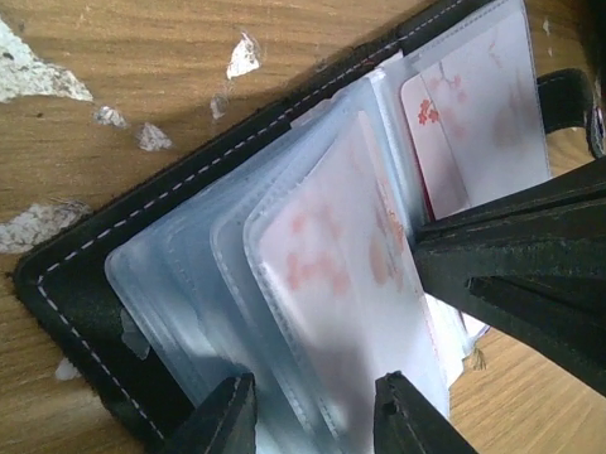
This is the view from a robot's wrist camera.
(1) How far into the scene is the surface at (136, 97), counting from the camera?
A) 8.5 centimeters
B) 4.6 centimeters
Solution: A)
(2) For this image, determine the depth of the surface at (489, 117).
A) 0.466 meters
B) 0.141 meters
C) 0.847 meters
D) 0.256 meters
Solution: B)
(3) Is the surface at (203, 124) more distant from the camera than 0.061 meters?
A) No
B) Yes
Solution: B)
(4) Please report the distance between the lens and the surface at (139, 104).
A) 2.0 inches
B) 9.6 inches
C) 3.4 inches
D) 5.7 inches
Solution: C)
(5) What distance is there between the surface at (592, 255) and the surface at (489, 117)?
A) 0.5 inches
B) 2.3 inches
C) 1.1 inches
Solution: B)
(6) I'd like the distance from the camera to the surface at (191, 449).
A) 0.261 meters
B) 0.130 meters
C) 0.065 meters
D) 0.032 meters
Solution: C)
